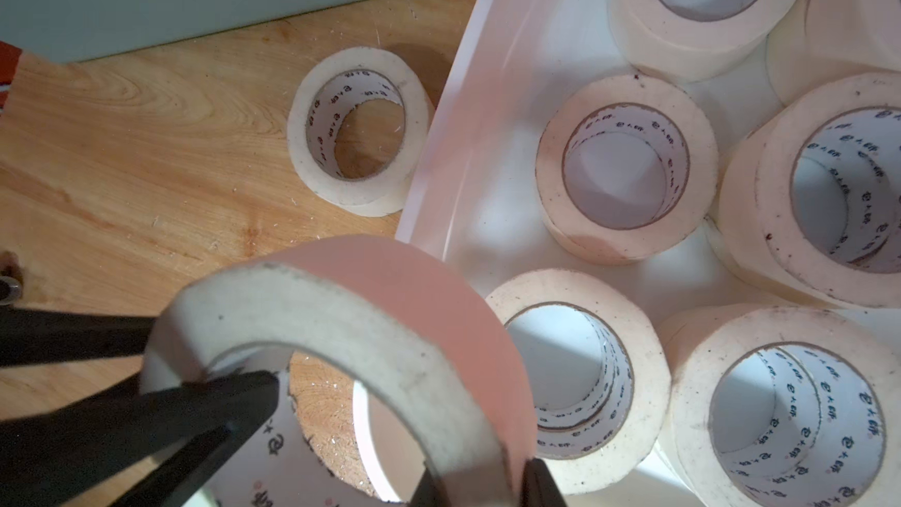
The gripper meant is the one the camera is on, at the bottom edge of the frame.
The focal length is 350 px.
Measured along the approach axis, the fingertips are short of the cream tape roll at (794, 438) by 9.4 cm.
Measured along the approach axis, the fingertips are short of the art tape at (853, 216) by 16.7 cm.
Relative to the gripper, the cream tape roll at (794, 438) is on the right.
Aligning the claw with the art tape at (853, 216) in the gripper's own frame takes 24.5 cm right and 2.1 cm up.
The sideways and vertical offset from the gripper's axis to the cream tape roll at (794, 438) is 19.3 cm right and 9.2 cm down.
